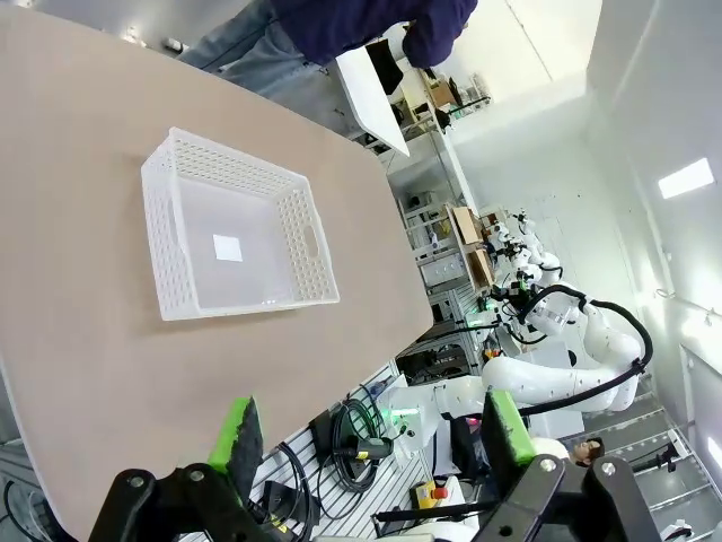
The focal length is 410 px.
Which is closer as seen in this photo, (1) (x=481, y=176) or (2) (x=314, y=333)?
(2) (x=314, y=333)

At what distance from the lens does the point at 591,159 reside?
4.093 m

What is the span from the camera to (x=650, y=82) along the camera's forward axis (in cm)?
233.0

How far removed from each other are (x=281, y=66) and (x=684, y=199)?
3.073m

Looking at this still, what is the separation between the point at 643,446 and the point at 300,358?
13.837 ft

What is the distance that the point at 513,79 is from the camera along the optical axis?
13.093ft

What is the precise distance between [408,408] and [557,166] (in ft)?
13.663

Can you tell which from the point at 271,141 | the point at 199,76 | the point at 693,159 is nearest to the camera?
the point at 199,76

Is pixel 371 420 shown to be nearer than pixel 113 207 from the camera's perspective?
No

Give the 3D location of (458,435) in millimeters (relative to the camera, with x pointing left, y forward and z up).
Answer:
(-622, 2417, -1005)

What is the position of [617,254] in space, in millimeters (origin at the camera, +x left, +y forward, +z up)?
(-2981, 4100, 257)

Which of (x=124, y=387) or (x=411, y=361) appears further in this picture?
(x=411, y=361)

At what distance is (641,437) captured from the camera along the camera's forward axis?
3309mm

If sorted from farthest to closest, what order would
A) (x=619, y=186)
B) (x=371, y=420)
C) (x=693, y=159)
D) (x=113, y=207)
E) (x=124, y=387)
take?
(x=619, y=186) > (x=693, y=159) > (x=371, y=420) > (x=113, y=207) > (x=124, y=387)

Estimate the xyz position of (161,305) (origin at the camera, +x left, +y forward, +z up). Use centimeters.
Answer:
(21.6, 41.0, -3.1)

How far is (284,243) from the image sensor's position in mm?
655

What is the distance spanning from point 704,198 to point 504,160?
258.3 cm

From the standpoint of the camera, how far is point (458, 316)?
2615mm

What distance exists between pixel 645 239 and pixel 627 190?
0.551 m

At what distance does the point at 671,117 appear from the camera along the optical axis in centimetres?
222.2

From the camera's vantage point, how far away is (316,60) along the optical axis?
3.879 feet

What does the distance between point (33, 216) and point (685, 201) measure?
11.814ft

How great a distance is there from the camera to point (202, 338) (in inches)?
17.72
